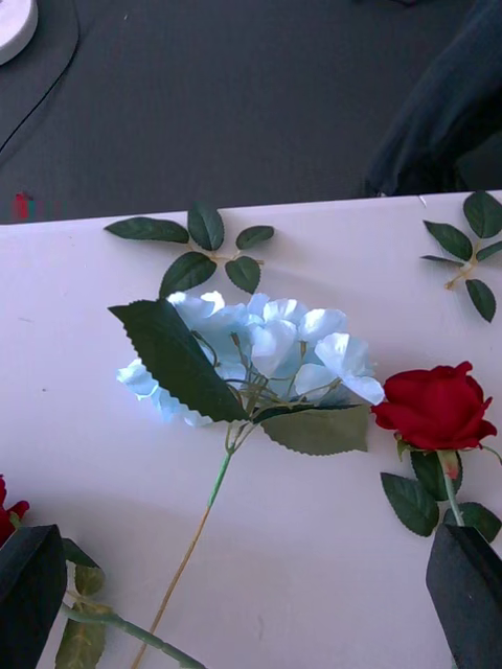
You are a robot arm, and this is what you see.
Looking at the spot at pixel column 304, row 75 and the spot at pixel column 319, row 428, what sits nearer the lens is the spot at pixel column 319, row 428.
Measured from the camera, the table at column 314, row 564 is 31 centimetres away.
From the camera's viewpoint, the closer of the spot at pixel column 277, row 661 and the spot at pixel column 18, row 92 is the spot at pixel column 277, row 661.
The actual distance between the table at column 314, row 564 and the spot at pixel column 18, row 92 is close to 153 centimetres.
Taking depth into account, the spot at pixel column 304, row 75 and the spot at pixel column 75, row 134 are 82 centimetres apart.
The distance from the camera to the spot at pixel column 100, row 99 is 129 centimetres.
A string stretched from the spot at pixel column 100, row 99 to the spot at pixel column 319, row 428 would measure 137 centimetres.
